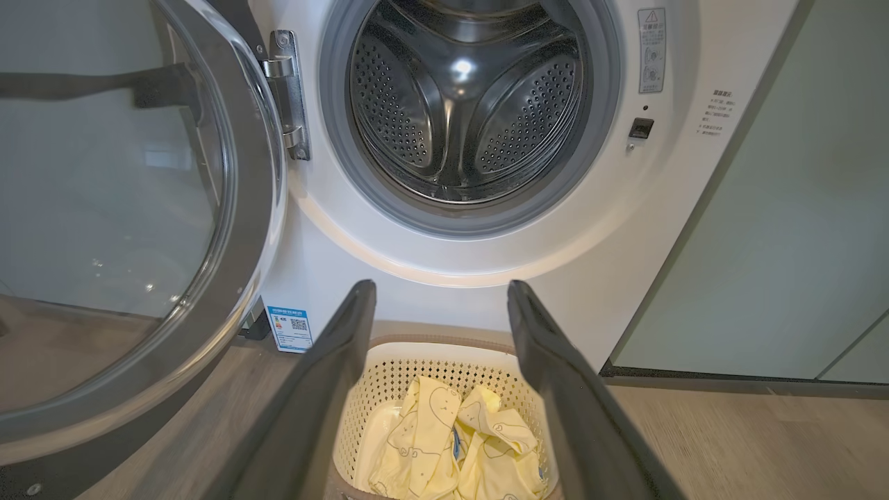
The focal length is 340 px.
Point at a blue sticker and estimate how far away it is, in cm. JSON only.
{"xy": [288, 320], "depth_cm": 58.4}
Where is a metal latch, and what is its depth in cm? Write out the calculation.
Location: (282, 63)
Opposite edges: (275, 31), (292, 158)
Size in the image = sqrt((292 - 275)^2 + (158 - 31)^2) = 128 px
Physical size ≈ 13.8 cm
Depth = focal length * physical size / size in the image = 340 * 13.8 / 128 = 36.7 cm
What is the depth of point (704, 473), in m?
0.529
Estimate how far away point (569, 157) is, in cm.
40.2
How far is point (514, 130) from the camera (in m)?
0.398
